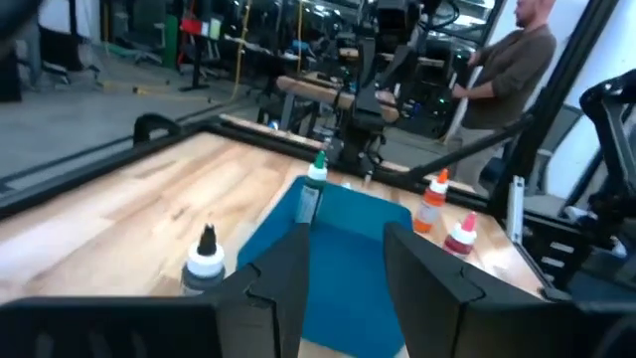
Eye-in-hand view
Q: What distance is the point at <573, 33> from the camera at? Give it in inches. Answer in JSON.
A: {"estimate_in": 25.4}
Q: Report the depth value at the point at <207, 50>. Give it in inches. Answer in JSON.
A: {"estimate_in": 165.7}
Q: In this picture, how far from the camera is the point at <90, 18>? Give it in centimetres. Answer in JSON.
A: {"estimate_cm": 396.8}
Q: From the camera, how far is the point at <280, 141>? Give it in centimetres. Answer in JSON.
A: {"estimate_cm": 81.9}
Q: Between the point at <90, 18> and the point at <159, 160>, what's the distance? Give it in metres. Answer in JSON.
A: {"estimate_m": 4.686}
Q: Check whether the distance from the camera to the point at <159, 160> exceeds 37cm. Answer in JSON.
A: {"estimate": true}
